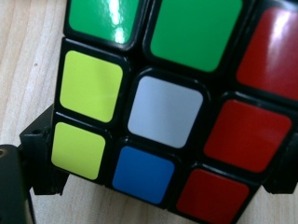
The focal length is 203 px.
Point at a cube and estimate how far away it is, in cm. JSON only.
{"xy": [163, 112], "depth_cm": 4.4}
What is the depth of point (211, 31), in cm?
3.7
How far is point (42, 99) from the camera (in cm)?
11.3
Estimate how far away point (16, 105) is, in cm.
11.2
